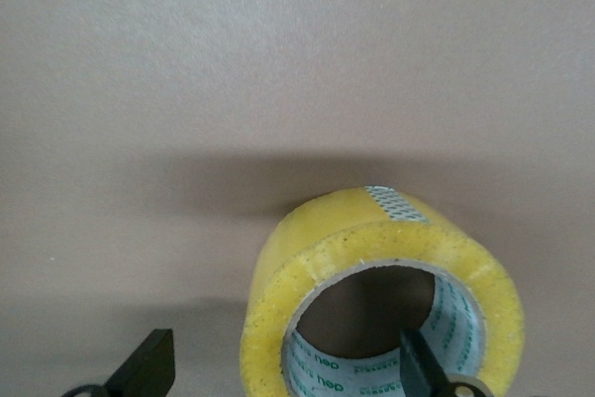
Am I to the right of the tape at (371, 245), meaning I should slide left? Return a boolean.
Answer: false
In the tool frame, what's the up-or-down component of the offset to the tape at (371, 245) from the tool axis? [centimeters] Count up as positive.
Answer: +4.8
